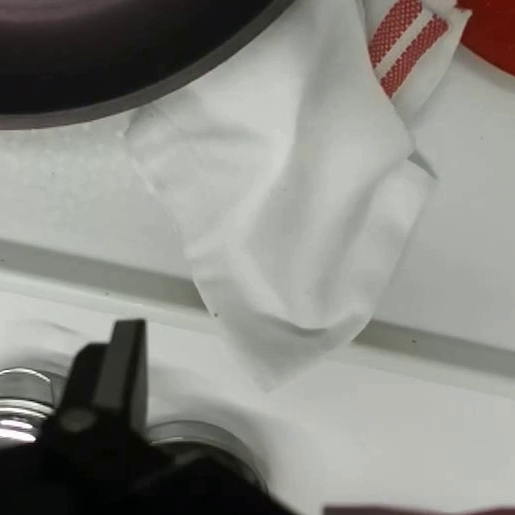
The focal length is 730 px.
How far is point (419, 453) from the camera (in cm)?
44.2
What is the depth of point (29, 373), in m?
0.420
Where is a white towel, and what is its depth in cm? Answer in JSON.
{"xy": [274, 157], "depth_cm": 35.5}
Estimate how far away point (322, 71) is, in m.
0.331
